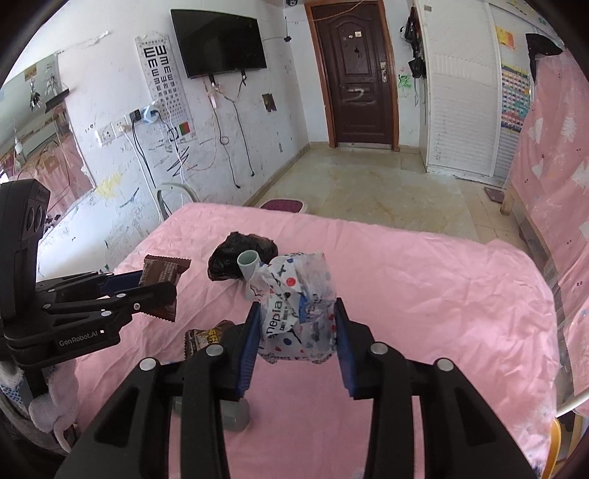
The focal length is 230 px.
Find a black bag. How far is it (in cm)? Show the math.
Location: (224, 266)
Endpoints: (207, 272), (266, 238)
Size in the image = √((266 − 207)² + (272 − 238)²) = 68 px
True size ≈ 6.6 cm
Depth = focal length × true size / size in the image = 230 × 6.6 / 68 = 22.3 cm
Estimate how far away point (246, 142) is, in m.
1.653
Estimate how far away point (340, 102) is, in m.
2.324
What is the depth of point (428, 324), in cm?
15.8
